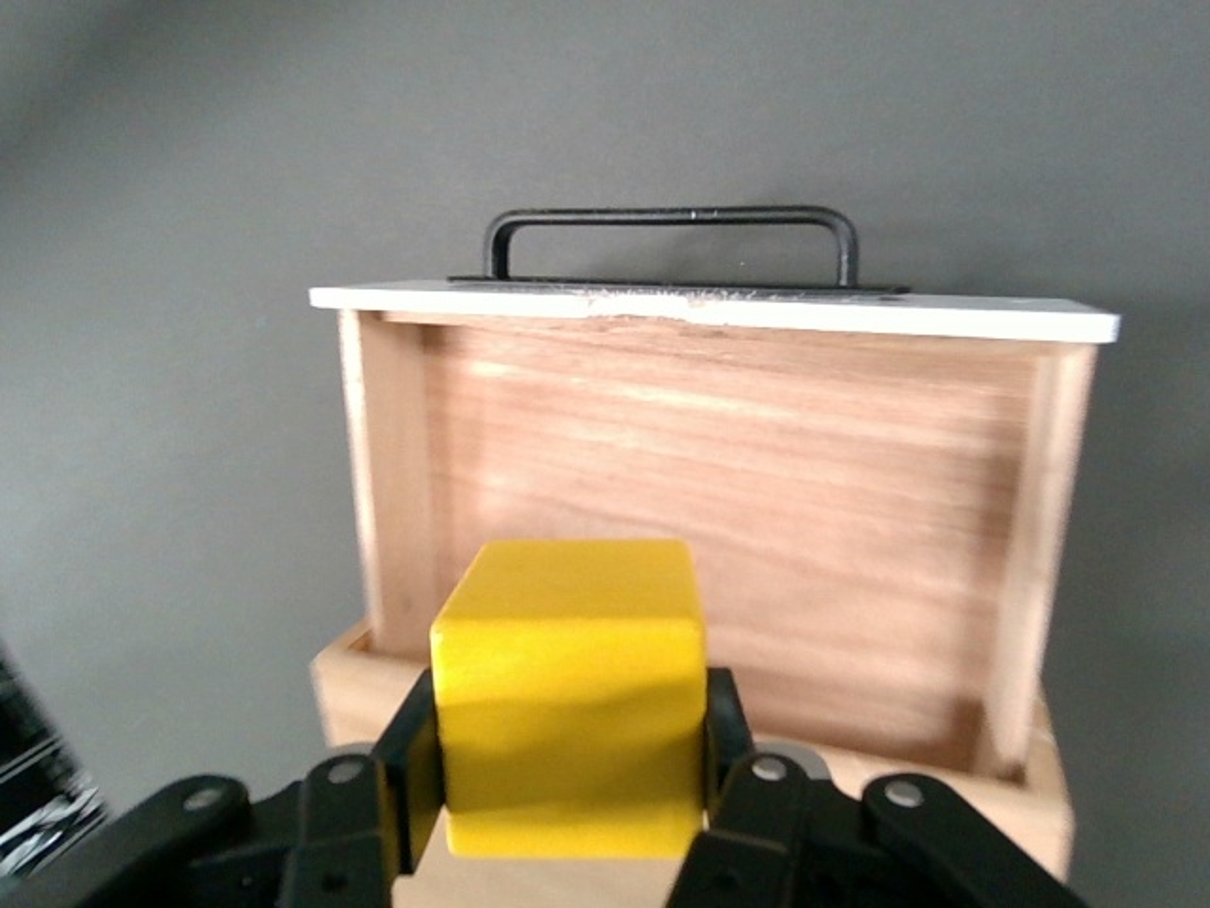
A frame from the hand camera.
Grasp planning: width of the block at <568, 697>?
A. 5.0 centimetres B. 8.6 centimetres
A
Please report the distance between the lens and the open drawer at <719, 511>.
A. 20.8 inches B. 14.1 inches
B
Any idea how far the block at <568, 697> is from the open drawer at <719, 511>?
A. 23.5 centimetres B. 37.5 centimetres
A
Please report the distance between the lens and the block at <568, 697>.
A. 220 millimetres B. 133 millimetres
B
